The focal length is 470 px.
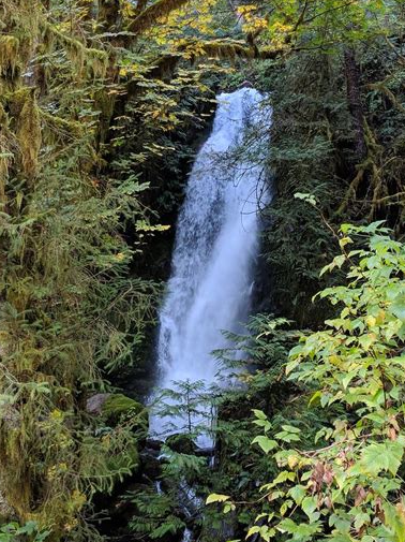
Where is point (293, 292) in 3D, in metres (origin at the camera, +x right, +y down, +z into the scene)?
(1.81, 0.43, 9.34)

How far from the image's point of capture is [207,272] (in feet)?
37.2

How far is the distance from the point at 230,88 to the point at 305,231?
632 cm

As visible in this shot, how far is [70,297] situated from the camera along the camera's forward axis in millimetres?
4235

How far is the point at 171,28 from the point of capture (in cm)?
803

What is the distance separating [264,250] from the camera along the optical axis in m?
10.6

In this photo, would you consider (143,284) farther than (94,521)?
No

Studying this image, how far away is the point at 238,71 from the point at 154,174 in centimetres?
333

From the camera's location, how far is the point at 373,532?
2098 mm

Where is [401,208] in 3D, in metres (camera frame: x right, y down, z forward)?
(3.74, -1.17, 8.79)

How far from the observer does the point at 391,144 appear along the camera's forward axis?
9.06m

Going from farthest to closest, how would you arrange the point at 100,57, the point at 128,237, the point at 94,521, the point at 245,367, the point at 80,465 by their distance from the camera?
1. the point at 128,237
2. the point at 245,367
3. the point at 94,521
4. the point at 100,57
5. the point at 80,465

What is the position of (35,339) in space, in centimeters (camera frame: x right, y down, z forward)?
(-133, 55, 377)

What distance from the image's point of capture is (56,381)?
149 inches

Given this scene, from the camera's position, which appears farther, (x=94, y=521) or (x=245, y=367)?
(x=245, y=367)

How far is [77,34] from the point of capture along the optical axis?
15.4 feet

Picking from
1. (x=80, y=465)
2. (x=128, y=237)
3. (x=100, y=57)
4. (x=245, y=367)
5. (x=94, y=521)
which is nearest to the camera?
(x=80, y=465)

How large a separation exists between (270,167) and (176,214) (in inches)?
132

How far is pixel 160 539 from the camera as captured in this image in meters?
5.66

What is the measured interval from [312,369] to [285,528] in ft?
2.65

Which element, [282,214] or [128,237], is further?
[128,237]

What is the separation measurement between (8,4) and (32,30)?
230 millimetres

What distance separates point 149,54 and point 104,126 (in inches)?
71.8
